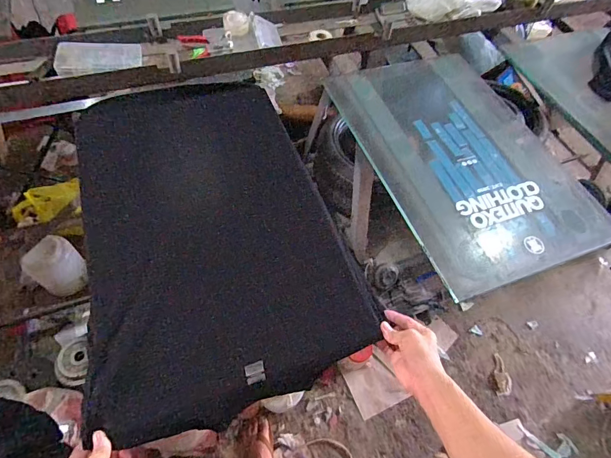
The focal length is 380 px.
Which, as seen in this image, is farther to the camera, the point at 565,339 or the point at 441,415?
the point at 565,339

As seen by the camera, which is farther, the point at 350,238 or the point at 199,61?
the point at 350,238

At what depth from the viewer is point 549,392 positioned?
1.47 metres

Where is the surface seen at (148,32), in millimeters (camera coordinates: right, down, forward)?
(-392, -493, 951)

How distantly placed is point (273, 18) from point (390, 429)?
1.43 metres

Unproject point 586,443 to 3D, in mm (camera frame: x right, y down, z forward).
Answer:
(1024, 780, 1384)

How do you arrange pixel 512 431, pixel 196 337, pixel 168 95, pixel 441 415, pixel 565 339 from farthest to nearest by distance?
pixel 565 339
pixel 512 431
pixel 168 95
pixel 196 337
pixel 441 415

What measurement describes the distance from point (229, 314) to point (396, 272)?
0.97m

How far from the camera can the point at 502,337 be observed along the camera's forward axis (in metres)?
1.56

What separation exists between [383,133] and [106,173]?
1.845ft

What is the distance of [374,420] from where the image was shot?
1372 mm

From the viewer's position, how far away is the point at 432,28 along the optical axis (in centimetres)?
107.0

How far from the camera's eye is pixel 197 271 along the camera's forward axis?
2.224ft

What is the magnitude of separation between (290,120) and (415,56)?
743 millimetres

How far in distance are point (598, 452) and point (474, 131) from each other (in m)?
1.32

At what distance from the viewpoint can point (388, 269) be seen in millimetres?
1497

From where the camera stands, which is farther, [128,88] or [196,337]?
[128,88]

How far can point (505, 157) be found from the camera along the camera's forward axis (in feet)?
2.72

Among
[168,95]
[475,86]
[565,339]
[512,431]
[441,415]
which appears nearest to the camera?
[441,415]

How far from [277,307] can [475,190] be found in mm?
463

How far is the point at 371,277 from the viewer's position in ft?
4.88

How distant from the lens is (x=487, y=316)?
159.3 centimetres

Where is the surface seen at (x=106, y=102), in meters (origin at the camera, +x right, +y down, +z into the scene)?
(-0.434, -0.278, 0.835)
